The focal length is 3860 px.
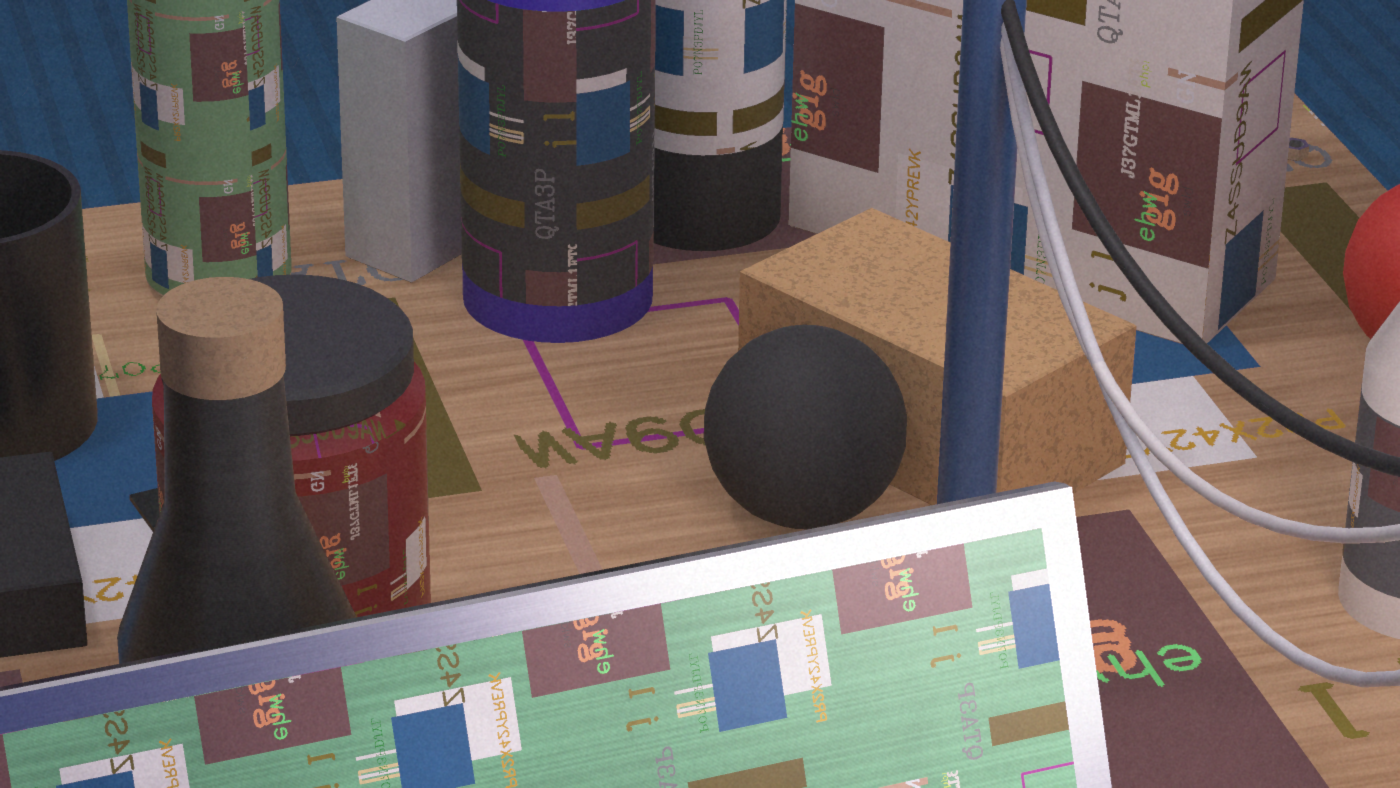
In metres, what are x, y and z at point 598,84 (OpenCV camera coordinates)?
(-0.035, -0.107, 1.328)

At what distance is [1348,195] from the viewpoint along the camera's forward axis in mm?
1484

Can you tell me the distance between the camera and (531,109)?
1.33 m

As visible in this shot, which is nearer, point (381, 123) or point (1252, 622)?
point (1252, 622)

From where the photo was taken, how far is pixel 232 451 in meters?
0.92

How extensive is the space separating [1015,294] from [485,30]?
0.668 ft

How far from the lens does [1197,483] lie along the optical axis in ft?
3.32

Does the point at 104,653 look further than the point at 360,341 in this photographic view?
Yes

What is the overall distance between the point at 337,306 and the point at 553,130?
0.688ft

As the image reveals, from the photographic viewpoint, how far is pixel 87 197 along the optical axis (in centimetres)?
325.1

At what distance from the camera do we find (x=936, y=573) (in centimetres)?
89.7

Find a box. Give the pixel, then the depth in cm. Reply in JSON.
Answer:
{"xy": [400, 135], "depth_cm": 138.4}

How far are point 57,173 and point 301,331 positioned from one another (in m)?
0.20

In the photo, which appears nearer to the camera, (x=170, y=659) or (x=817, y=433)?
(x=170, y=659)

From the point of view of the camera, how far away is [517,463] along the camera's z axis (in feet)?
4.28

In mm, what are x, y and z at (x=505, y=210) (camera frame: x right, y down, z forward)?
(-68, -64, 1354)

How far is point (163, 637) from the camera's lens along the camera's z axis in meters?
0.94

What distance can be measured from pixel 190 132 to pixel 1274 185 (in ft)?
1.28
